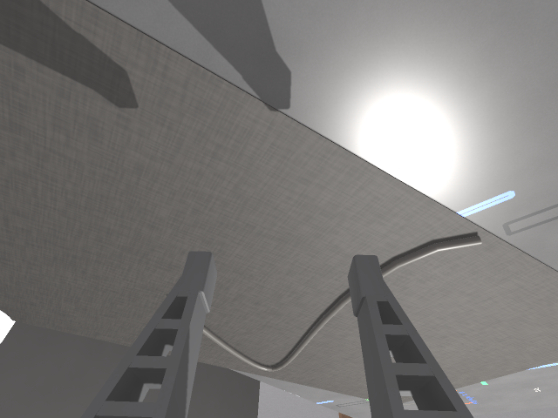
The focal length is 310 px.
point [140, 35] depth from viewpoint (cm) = 13
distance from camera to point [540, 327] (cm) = 30
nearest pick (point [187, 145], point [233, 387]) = point [187, 145]
